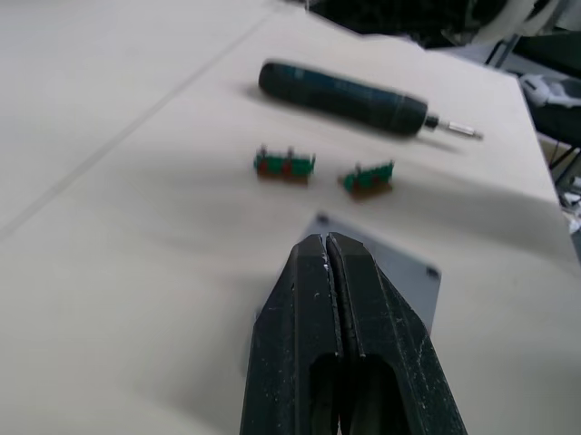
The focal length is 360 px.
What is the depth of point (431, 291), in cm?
18.3
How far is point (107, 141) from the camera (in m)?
0.292
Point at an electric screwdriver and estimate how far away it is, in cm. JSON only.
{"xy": [384, 109], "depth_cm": 36.0}
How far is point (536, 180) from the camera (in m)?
0.384
